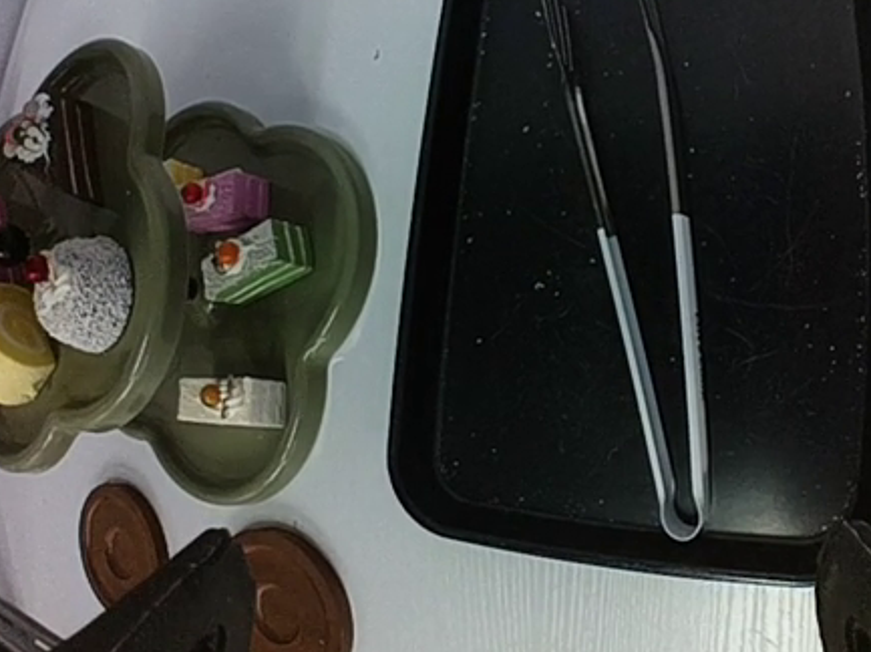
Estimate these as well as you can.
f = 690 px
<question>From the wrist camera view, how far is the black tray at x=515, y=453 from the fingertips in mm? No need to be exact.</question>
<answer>249 mm.</answer>
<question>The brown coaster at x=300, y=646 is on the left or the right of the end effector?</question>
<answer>Left.</answer>
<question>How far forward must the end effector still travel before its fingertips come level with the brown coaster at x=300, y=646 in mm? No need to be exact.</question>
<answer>137 mm.</answer>
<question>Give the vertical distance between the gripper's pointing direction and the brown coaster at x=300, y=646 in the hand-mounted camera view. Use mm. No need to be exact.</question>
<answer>290 mm down.</answer>
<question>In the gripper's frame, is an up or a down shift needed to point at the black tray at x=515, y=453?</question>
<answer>Down.</answer>
